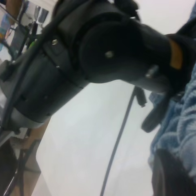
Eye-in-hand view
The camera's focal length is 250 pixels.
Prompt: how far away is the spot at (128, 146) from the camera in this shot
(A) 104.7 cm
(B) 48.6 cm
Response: B

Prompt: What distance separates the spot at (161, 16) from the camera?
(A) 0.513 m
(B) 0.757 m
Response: A

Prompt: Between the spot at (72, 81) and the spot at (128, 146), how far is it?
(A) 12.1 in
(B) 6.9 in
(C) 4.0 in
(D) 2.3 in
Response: A

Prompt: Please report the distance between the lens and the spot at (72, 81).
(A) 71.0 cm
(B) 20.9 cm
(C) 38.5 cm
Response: B

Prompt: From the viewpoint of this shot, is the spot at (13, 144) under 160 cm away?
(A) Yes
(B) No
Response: B

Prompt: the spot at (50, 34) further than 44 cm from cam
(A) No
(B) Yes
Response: A

